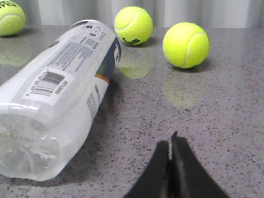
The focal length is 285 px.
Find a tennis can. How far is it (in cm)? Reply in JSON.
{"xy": [53, 98], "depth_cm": 20.0}
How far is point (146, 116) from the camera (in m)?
0.296
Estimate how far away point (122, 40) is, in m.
0.504
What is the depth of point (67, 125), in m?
0.201
